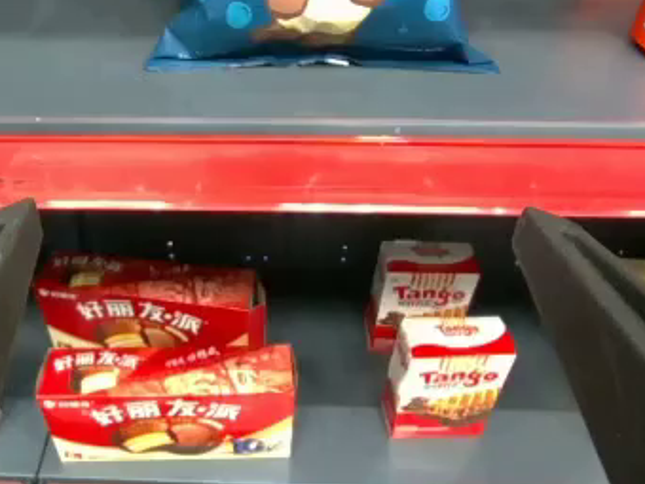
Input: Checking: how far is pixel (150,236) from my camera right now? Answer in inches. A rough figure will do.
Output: around 30 inches
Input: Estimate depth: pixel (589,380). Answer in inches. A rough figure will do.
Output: around 4 inches
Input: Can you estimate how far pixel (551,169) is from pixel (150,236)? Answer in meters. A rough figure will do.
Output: around 0.53 meters
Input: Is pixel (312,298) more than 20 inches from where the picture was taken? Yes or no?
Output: yes
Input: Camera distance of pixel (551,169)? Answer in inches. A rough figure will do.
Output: around 15 inches
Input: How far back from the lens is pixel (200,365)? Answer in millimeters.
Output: around 586 millimeters
